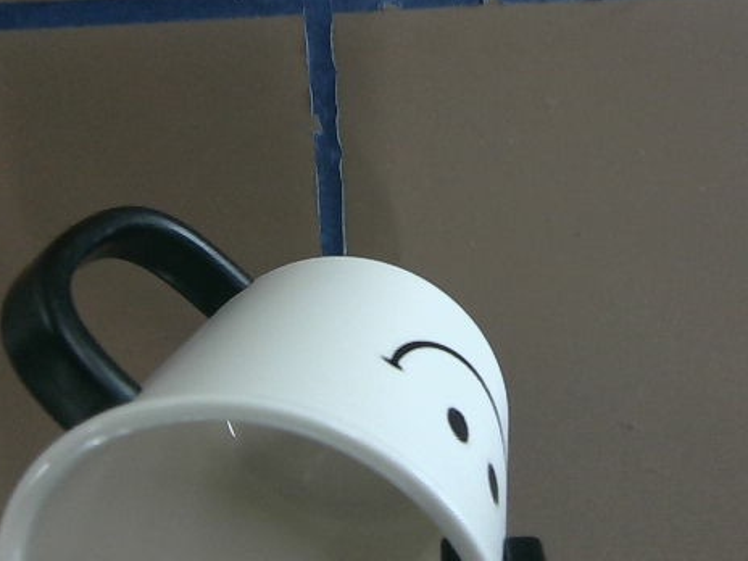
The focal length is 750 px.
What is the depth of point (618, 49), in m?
0.265
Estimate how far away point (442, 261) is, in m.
0.273
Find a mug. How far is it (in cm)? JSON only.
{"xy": [329, 419], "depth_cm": 11.6}
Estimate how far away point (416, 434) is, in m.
0.125
